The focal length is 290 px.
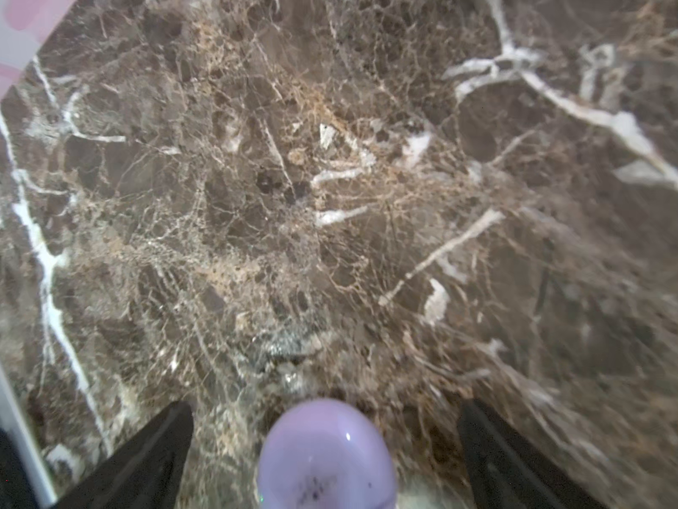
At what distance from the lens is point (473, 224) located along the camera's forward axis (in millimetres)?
113

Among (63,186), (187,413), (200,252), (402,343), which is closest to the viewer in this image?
(187,413)

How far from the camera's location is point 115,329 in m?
0.14

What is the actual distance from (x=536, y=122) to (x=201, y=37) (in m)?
0.17

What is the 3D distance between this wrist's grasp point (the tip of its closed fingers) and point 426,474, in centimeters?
4.5

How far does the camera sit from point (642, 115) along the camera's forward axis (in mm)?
107

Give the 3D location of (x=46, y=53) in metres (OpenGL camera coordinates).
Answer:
(-0.193, 0.124, -0.176)

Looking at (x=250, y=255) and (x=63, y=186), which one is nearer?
(x=250, y=255)

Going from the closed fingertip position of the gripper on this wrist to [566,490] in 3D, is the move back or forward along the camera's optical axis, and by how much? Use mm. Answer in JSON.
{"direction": "back", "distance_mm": 33}

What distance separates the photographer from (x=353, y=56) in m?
0.13

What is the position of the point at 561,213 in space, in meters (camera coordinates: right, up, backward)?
(0.080, 0.014, -0.108)

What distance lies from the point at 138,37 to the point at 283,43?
94 mm

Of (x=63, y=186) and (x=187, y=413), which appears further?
(x=63, y=186)

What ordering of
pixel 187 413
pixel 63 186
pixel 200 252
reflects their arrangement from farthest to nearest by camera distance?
1. pixel 63 186
2. pixel 200 252
3. pixel 187 413

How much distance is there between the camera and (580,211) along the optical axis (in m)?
0.11

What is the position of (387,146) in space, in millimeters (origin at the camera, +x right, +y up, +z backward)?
(20, 43, -123)

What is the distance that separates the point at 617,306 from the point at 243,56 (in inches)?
7.29

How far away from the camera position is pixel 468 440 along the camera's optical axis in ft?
0.30

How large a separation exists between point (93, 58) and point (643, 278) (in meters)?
0.29

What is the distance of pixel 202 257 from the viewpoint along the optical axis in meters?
0.14

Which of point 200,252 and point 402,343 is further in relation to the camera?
point 200,252

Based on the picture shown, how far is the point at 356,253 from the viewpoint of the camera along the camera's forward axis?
4.74 inches

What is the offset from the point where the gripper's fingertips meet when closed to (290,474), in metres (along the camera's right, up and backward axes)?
(-0.011, -0.018, 0.000)

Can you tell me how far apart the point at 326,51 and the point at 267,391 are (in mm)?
146

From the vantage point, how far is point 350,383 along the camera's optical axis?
0.11 m

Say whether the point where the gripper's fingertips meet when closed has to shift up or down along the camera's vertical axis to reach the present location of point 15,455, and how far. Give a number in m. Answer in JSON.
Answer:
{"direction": "down", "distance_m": 0.048}

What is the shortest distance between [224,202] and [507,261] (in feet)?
0.40
